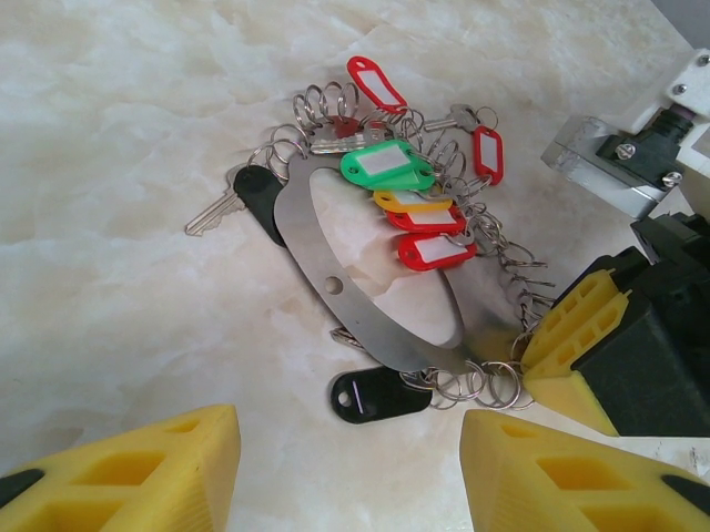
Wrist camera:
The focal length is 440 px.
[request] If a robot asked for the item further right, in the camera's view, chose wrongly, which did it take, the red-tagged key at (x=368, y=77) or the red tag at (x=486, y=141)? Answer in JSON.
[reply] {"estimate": "the red-tagged key"}
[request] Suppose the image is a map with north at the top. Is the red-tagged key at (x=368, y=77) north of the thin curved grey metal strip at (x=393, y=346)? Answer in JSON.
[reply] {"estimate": "yes"}
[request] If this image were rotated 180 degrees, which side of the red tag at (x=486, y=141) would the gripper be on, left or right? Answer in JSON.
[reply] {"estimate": "right"}
